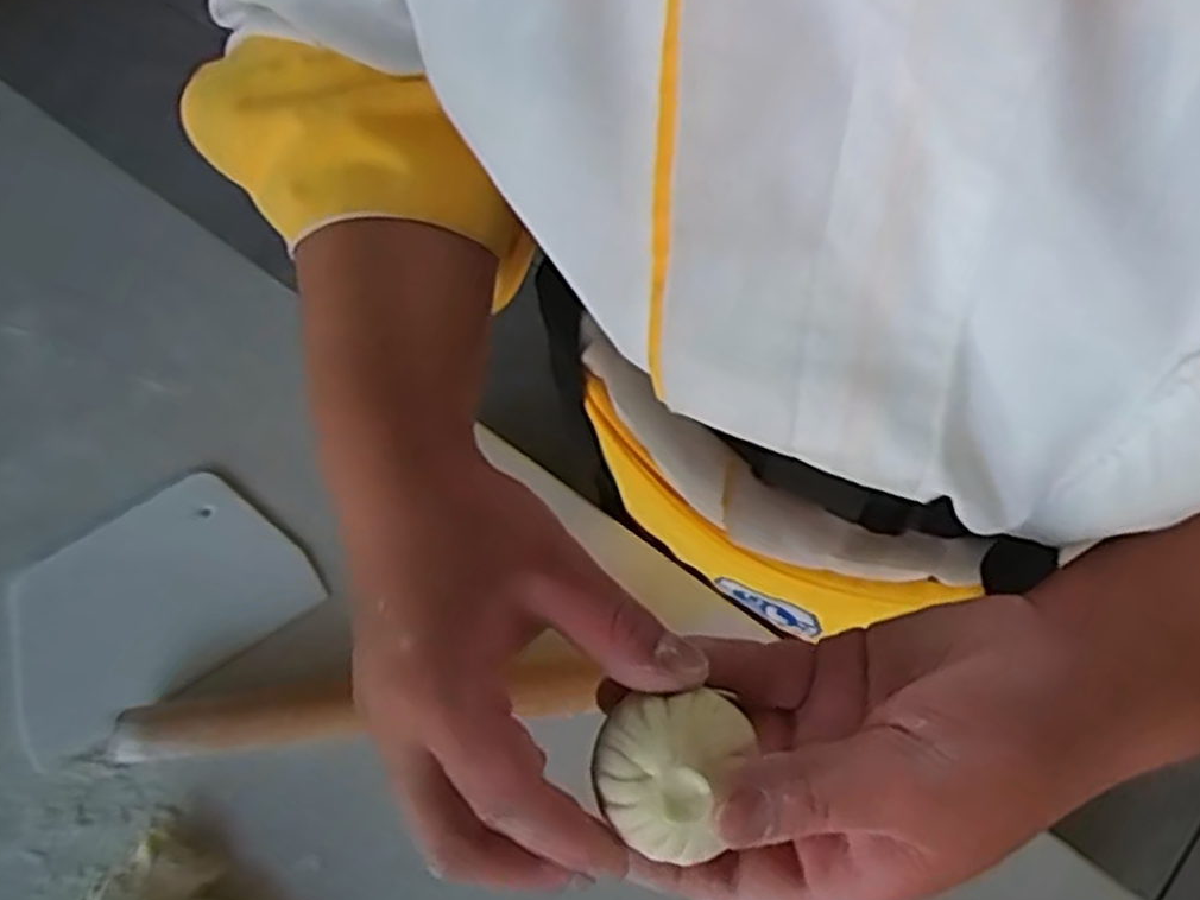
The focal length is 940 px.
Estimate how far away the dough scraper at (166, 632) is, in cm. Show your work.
Edges: (20, 737), (305, 552)
Real span: about 17.4 cm
Span in pixels = sqrt((305 - 20)^2 + (737 - 552)^2) = 340 px
Depth = focal length * real span / span in pixels = 940 * 17.4 / 340 = 48.1 cm
